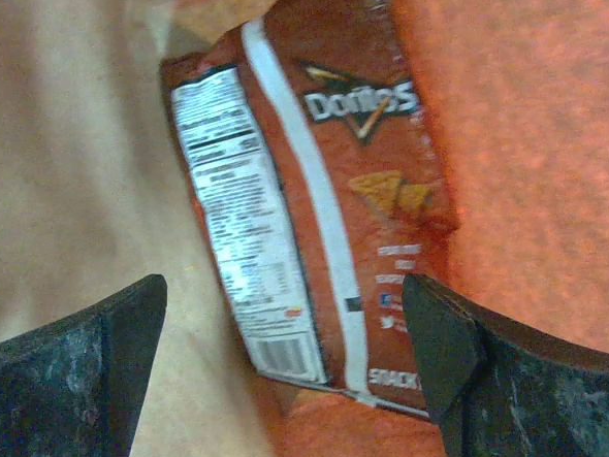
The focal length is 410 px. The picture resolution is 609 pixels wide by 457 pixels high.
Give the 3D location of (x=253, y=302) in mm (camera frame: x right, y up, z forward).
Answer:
(-32, -47, 257)

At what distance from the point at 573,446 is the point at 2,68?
0.812 feet

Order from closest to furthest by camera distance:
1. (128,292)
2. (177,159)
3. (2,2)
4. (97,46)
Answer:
1. (128,292)
2. (2,2)
3. (97,46)
4. (177,159)

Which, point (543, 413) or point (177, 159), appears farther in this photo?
point (177, 159)

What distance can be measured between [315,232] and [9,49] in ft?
0.574

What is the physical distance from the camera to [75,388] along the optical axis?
0.286 feet

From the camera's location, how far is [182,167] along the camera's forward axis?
0.264 metres

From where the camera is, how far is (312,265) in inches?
9.25

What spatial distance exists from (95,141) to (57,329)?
0.517ft

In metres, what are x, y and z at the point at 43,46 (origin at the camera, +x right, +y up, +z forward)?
(-0.132, 0.092, 0.203)

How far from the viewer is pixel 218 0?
0.959 feet

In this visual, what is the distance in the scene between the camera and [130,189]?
0.234m

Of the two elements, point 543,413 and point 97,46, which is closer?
point 543,413

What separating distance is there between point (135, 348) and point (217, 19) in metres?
0.259

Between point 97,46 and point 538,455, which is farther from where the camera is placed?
point 97,46

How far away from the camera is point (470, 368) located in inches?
3.66

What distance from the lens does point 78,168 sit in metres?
0.212

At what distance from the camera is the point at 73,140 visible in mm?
211

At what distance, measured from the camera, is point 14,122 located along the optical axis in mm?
190

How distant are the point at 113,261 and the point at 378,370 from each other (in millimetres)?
158

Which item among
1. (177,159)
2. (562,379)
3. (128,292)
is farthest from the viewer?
(177,159)

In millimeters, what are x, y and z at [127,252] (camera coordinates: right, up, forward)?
(-99, -13, 227)

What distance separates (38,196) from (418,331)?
0.605 feet
